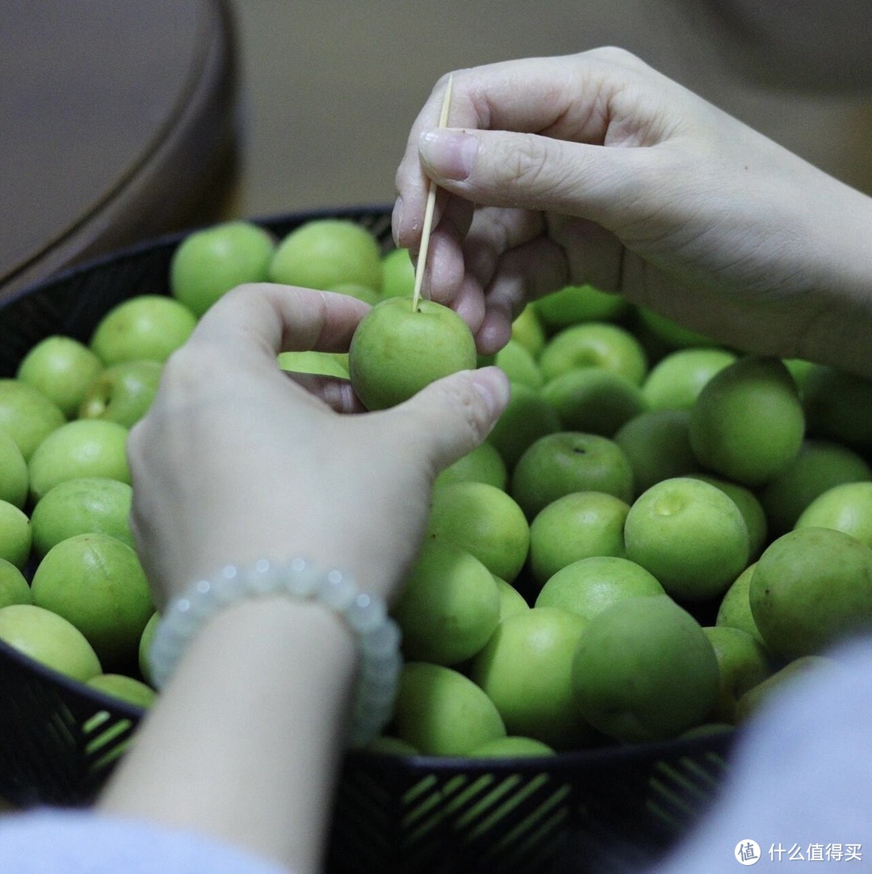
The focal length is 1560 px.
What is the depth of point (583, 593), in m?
0.415
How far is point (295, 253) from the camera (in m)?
0.552
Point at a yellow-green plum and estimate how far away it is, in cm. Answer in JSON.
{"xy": [643, 671], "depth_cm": 36.4}
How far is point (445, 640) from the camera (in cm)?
38.8
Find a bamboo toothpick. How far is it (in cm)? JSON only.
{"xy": [429, 207], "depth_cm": 41.7}
